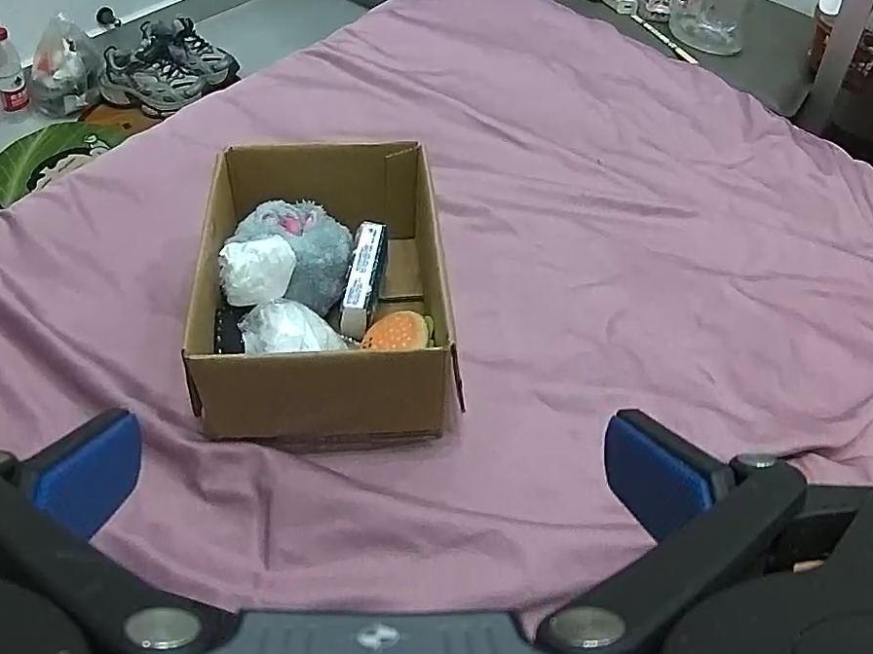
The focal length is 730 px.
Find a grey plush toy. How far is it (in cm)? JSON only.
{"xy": [321, 241], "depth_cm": 49.8}
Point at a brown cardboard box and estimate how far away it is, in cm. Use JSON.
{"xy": [347, 395], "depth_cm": 41.3}
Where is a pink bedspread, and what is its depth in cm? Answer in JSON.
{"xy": [651, 241], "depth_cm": 59.4}
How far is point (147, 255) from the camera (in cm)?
57.0
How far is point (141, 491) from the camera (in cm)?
41.8
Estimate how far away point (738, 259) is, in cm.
58.3
